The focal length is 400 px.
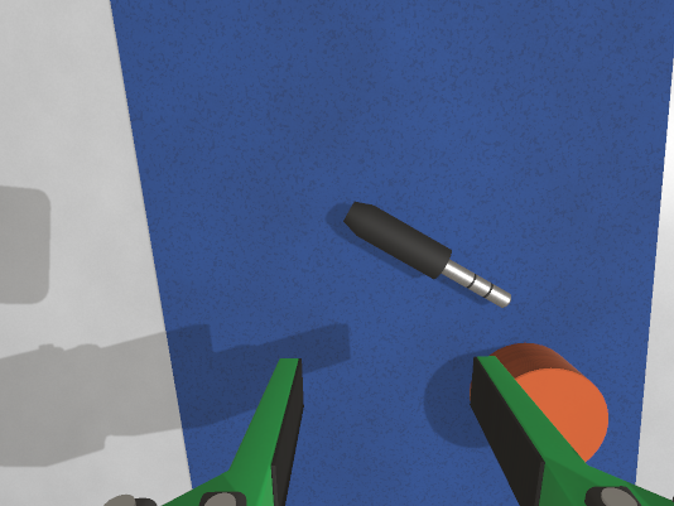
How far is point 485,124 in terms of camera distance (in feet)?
0.487

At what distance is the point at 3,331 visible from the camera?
178 millimetres

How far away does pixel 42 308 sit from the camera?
0.574 ft

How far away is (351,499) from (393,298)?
3.83 inches

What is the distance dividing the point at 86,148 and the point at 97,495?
15.9 centimetres

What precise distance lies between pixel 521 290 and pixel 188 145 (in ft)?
0.470

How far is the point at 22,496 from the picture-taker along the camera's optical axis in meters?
0.191

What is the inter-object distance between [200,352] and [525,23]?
0.588 ft

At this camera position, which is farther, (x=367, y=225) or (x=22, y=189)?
(x=22, y=189)

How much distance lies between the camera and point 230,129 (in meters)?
0.156

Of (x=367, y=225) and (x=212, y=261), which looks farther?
(x=212, y=261)

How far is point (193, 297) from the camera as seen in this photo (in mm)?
168

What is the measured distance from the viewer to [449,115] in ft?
0.489

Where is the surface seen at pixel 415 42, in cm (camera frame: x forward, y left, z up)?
(14.6, -2.9, 7.6)

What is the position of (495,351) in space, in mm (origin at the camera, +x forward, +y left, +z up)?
(161, -66, -41)

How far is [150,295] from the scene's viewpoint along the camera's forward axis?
170mm
